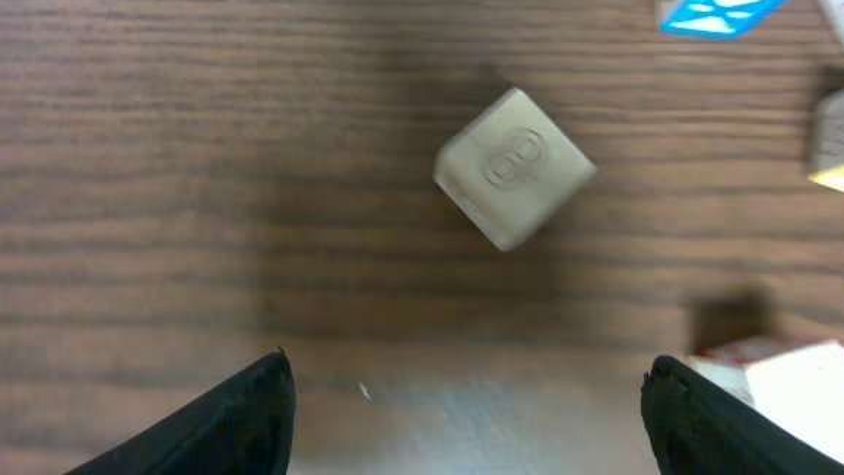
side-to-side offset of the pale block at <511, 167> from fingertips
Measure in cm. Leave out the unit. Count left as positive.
-1.2

